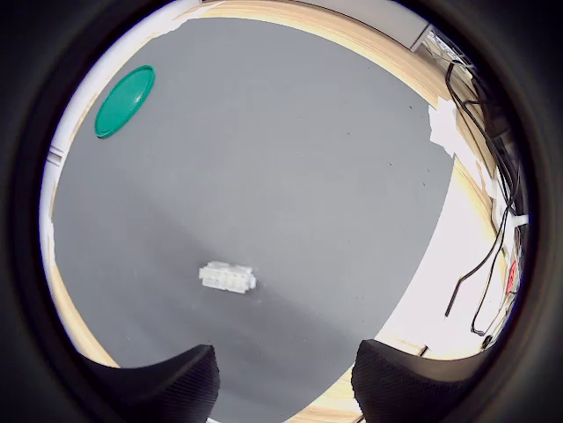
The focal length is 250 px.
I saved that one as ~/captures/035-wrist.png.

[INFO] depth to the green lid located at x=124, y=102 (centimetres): 15
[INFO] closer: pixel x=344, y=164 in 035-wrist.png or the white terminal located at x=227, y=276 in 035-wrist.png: white terminal located at x=227, y=276 in 035-wrist.png
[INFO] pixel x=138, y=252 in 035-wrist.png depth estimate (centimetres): 14
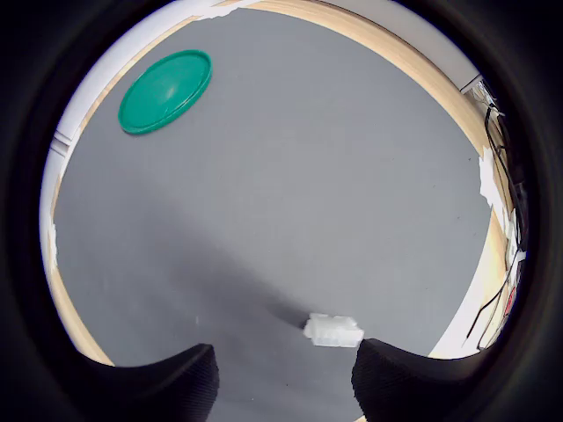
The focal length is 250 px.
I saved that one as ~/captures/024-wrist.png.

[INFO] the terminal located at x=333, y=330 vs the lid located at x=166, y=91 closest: terminal
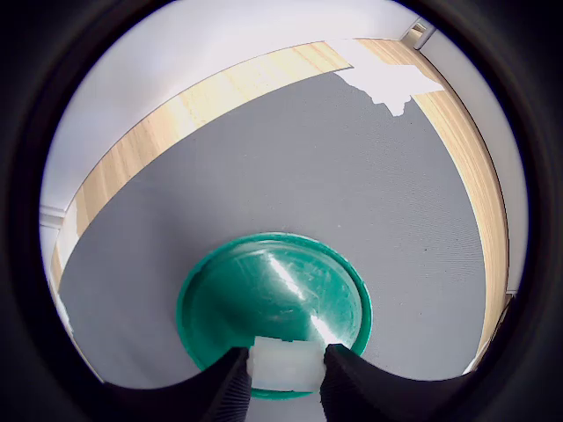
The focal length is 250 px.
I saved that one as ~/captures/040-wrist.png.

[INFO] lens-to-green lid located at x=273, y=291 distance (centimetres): 10
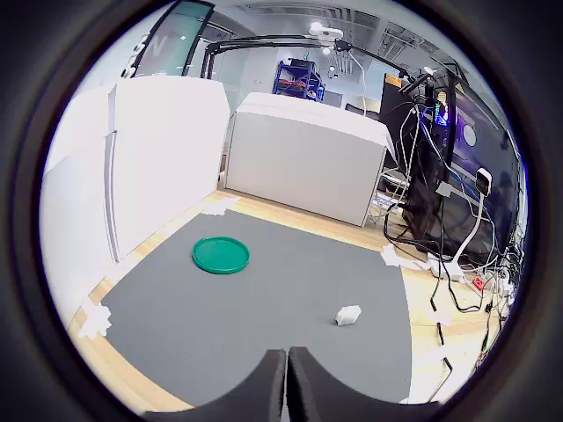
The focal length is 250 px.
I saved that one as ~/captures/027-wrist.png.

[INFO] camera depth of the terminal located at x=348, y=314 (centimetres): 26
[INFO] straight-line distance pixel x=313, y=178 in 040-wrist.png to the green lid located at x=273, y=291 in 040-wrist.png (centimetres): 5
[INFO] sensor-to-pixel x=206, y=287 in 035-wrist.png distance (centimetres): 14
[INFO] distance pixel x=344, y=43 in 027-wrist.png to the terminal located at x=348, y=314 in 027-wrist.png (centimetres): 54
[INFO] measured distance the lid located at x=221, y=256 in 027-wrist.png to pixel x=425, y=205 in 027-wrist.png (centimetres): 45
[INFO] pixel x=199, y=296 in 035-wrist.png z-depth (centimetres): 14
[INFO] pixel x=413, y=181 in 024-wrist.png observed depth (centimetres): 14
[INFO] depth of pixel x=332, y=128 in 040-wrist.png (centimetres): 11
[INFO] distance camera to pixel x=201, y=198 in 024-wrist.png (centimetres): 13
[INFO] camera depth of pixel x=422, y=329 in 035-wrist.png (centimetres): 14
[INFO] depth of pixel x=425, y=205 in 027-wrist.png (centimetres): 48
